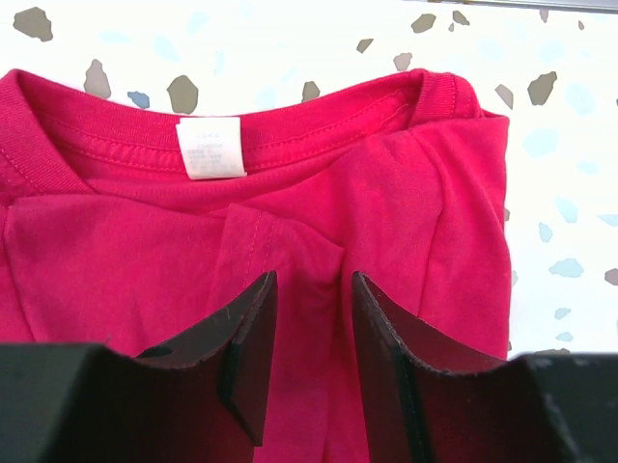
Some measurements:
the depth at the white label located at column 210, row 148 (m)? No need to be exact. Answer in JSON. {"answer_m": 0.16}
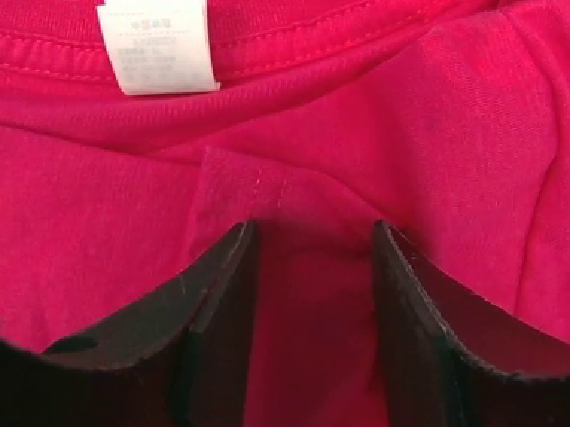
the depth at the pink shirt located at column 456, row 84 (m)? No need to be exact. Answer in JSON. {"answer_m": 0.13}
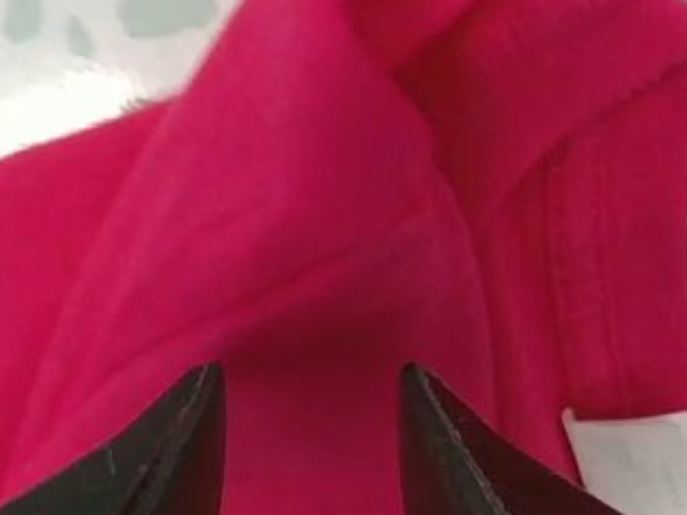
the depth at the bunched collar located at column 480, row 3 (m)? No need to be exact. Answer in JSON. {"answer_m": 0.15}
